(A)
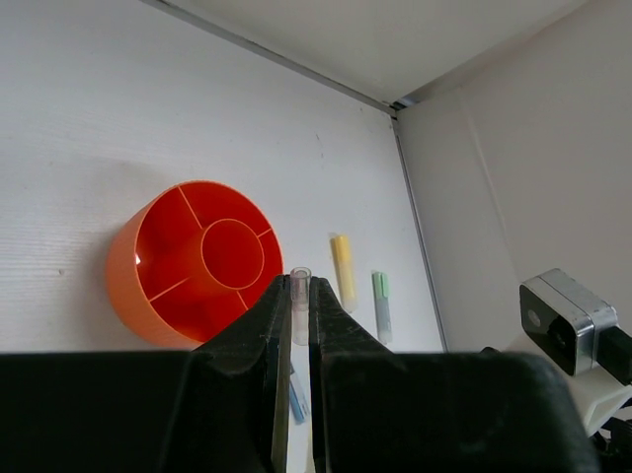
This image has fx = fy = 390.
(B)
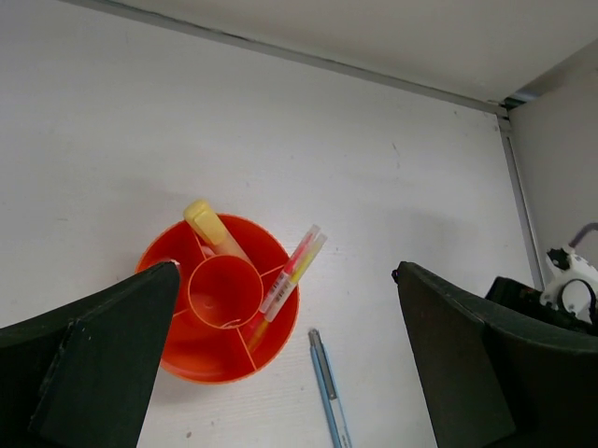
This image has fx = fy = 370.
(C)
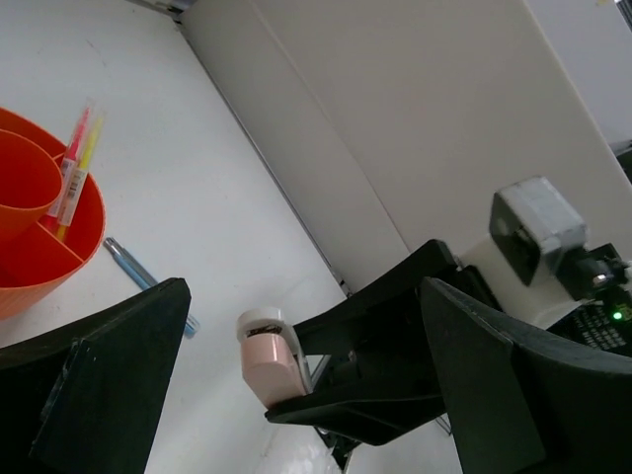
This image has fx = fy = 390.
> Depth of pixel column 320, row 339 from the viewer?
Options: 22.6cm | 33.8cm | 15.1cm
22.6cm
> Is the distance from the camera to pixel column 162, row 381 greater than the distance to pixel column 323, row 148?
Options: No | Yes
No
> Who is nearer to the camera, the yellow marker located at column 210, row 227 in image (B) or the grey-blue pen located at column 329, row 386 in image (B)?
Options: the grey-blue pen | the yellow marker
the yellow marker
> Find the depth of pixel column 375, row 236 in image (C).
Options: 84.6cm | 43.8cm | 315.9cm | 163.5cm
84.6cm
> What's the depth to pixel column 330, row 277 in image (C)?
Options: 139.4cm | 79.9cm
79.9cm
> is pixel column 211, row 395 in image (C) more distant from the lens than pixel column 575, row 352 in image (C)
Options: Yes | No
Yes
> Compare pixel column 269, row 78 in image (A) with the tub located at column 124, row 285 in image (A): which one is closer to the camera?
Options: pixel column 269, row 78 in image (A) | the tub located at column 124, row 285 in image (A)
the tub located at column 124, row 285 in image (A)
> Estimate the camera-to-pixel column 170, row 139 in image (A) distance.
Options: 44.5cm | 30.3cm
44.5cm
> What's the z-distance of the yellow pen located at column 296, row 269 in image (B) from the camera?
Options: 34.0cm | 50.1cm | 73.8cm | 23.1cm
34.0cm
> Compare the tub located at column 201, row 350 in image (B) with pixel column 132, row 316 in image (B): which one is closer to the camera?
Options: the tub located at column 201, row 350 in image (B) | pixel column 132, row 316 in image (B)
pixel column 132, row 316 in image (B)
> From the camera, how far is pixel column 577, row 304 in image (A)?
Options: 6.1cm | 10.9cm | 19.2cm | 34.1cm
19.2cm
